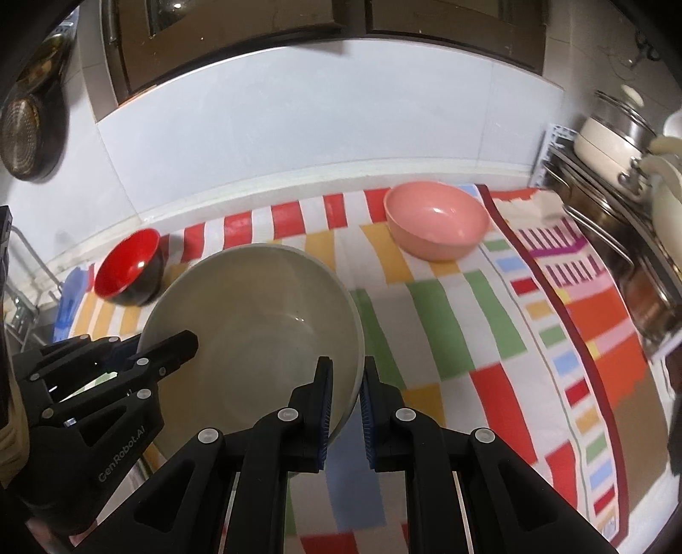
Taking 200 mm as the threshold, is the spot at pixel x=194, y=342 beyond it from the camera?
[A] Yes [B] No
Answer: [B]
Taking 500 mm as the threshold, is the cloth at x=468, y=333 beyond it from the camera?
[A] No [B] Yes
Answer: [A]
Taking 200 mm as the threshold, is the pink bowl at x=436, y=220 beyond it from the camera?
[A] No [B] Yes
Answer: [B]
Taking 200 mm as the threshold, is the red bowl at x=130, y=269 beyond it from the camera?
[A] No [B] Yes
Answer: [B]
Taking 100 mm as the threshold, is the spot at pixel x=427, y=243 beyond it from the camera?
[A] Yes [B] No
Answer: [A]
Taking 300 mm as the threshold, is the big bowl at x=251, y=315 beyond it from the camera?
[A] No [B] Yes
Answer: [A]
